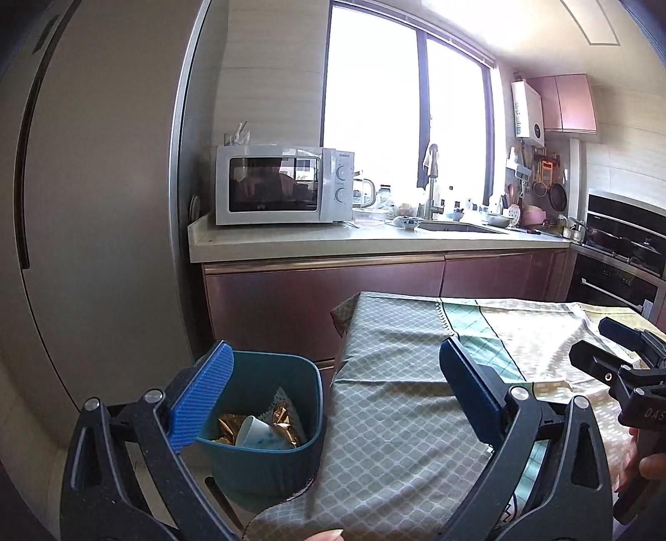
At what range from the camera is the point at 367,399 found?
0.823 ft

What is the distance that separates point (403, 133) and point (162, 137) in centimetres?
136.1

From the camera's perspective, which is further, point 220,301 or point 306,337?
point 306,337

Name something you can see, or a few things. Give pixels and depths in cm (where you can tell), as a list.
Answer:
- oven (624, 258)
- microwave (283, 184): 75.7 cm
- white paper cup (260, 433): 28.9 cm
- counter (333, 241): 65.3 cm
- teal trash bin (266, 457): 21.6 cm
- tall grey fridge (96, 208)

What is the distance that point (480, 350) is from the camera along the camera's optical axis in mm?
339

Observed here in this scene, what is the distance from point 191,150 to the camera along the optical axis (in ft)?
1.863

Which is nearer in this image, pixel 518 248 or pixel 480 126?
pixel 518 248

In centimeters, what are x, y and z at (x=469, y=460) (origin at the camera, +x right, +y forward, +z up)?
(12.4, 16.3, -17.9)

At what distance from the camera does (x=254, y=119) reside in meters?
0.972

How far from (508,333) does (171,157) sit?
733 millimetres

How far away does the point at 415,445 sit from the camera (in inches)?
7.46

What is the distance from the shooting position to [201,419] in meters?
0.072

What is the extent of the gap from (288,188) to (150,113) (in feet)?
1.595

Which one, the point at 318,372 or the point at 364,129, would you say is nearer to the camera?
the point at 318,372

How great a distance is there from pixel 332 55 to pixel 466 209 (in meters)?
1.268

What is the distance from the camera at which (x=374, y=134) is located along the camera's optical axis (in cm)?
129.8

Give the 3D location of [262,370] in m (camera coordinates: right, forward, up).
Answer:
(-0.121, 0.383, -0.166)

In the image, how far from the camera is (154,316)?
46.3 centimetres
